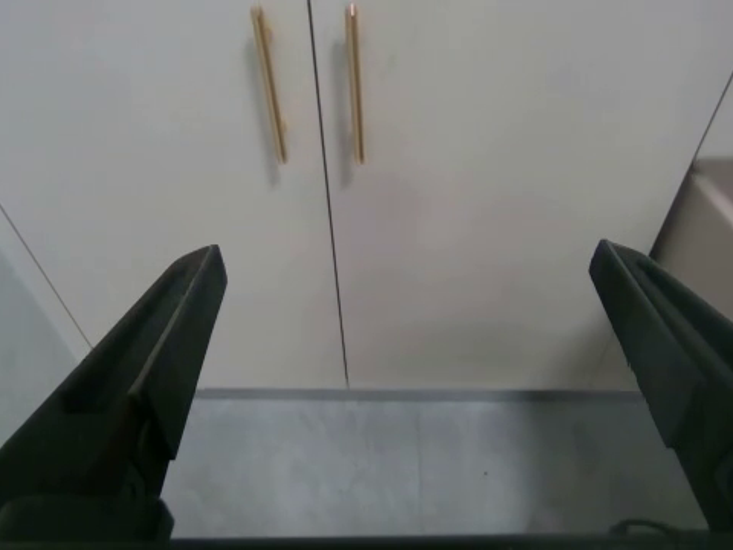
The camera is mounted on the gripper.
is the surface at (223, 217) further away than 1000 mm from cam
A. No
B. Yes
A

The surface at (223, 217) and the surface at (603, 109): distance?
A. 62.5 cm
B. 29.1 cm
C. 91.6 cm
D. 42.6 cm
D

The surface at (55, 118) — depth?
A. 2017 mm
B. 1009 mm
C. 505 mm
C

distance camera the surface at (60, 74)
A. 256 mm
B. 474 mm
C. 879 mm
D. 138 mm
B

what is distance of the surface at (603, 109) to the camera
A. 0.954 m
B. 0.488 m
B

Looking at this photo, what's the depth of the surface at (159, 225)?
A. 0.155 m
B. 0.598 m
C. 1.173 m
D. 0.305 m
B

